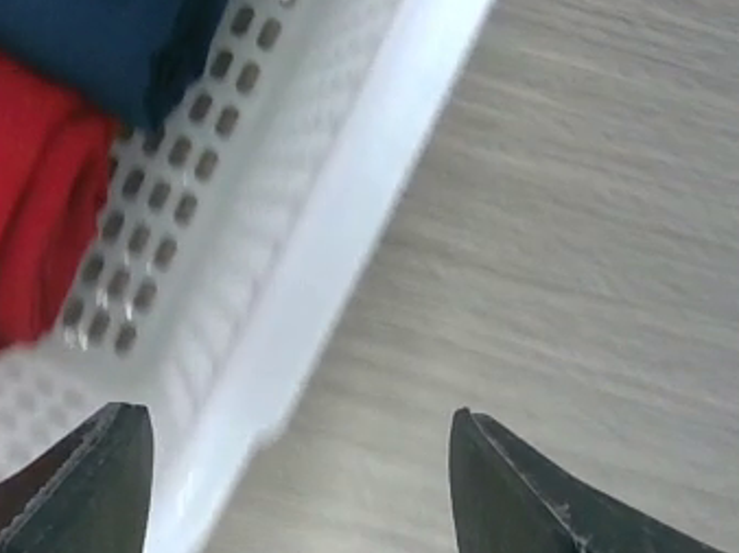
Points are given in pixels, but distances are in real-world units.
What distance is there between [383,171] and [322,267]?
0.024 metres

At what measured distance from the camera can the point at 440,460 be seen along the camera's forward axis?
0.291 m

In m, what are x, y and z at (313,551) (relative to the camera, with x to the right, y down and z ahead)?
(-0.019, 0.094, 0.288)

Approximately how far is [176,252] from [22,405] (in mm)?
68

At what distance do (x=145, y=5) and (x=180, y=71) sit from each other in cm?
2.3

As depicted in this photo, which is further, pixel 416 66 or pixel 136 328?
pixel 136 328

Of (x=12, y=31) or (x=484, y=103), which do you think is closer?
(x=12, y=31)

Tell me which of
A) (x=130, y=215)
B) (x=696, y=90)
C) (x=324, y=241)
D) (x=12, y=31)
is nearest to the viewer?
(x=324, y=241)

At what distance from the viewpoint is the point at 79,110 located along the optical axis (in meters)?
0.234

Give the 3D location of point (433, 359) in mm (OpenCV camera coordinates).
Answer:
(21, 28, 290)

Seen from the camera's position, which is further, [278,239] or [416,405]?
[416,405]

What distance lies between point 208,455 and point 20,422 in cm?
8.4

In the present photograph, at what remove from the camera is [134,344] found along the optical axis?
278 millimetres

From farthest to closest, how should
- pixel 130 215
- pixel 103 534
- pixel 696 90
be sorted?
1. pixel 696 90
2. pixel 130 215
3. pixel 103 534

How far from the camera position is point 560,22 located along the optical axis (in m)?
0.292

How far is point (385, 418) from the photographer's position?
289mm

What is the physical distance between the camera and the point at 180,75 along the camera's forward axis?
0.834 ft

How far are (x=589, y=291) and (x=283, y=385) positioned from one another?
0.143 meters

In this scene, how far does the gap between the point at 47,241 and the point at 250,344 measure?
0.264ft

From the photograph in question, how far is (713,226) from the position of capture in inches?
11.67

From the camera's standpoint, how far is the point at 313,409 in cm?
28.7

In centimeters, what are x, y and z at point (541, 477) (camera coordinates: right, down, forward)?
(2.1, 2.5, 10.7)

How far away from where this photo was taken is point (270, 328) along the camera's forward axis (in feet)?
0.613
